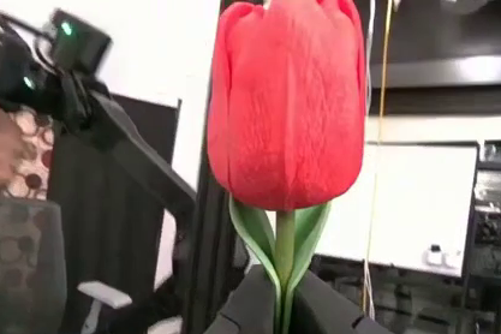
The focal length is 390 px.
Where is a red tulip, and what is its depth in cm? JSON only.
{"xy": [287, 107], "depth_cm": 7.9}
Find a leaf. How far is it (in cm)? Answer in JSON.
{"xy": [311, 216], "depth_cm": 9.3}
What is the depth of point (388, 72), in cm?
313.1
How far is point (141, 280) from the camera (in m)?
2.40
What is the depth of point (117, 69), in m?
2.66
